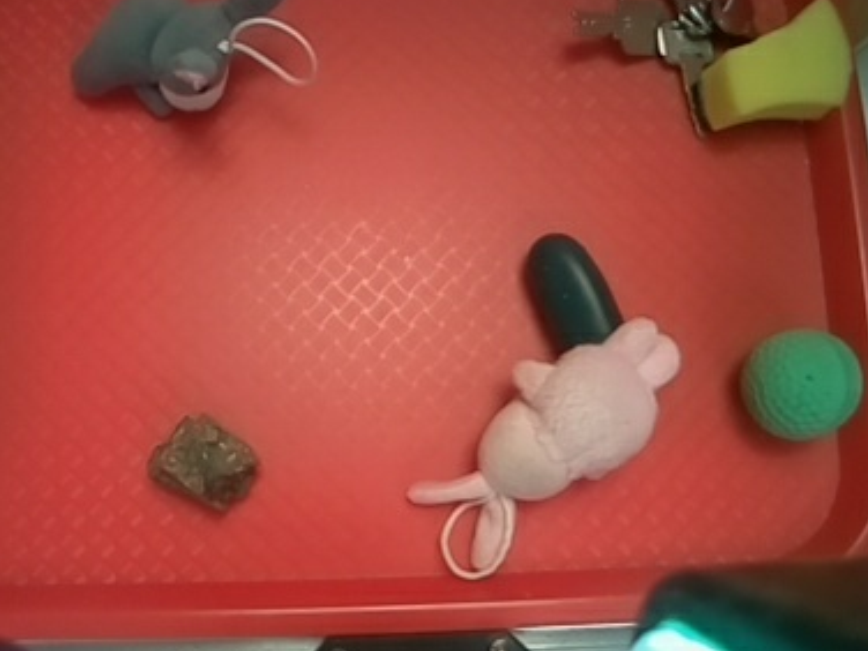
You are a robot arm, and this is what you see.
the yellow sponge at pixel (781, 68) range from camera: 271mm.
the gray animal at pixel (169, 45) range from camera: 285mm.
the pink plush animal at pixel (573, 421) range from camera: 271mm.
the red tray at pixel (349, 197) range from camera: 301mm.
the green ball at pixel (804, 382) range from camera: 277mm.
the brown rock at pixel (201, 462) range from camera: 284mm.
